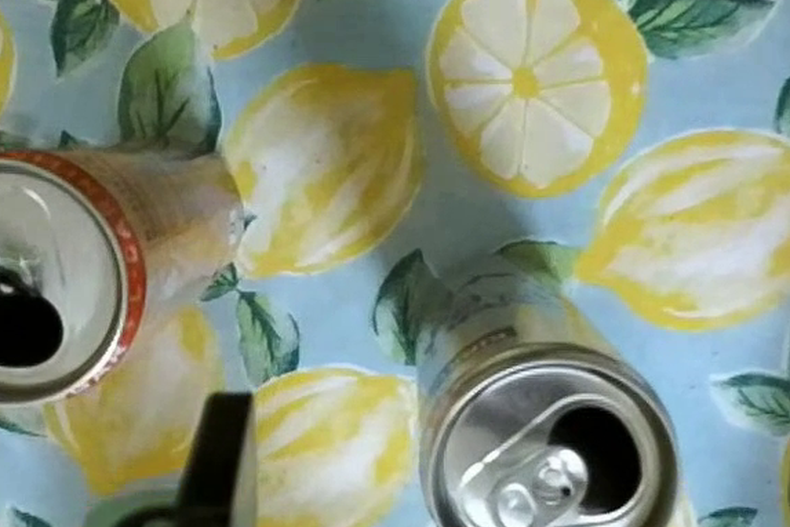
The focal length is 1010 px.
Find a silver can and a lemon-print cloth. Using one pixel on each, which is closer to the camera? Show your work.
Silver can: pixel (546, 429), depth ≈ 21.6 cm
Lemon-print cloth: pixel (749, 140), depth ≈ 35.1 cm
Comparison: 21.6 < 35.1
Closer to the camera: silver can
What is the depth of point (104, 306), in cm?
21.7
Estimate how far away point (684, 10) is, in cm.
34.4
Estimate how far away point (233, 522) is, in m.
0.127
